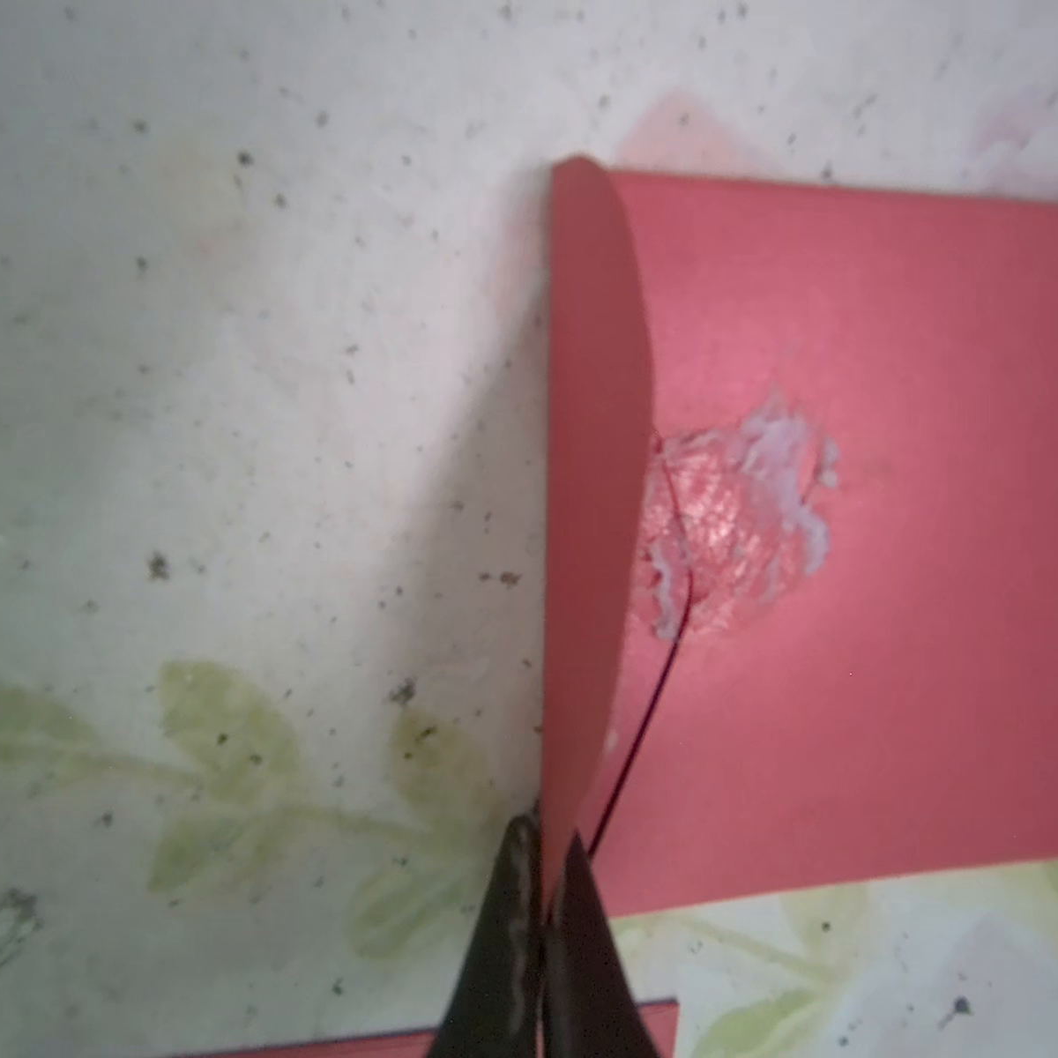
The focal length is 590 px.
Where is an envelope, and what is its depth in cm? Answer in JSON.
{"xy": [867, 391], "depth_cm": 9.2}
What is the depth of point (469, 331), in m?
0.082
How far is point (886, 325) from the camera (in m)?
0.090
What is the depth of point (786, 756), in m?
0.101
